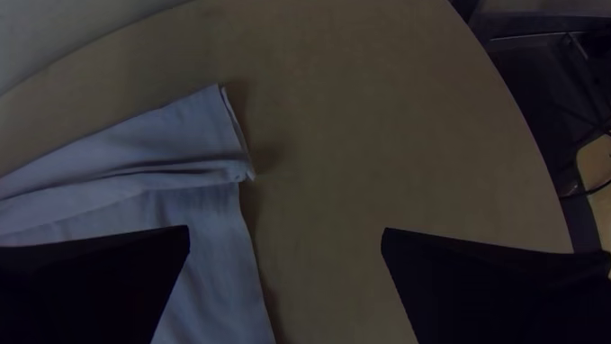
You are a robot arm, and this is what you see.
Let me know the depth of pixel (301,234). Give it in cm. 25.6 centimeters
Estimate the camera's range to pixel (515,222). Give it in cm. 24.9 centimeters
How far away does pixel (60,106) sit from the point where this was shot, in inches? 12.3 inches
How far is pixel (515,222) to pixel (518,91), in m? 1.375 meters
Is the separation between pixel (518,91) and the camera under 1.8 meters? yes
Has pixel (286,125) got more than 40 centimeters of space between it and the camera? no
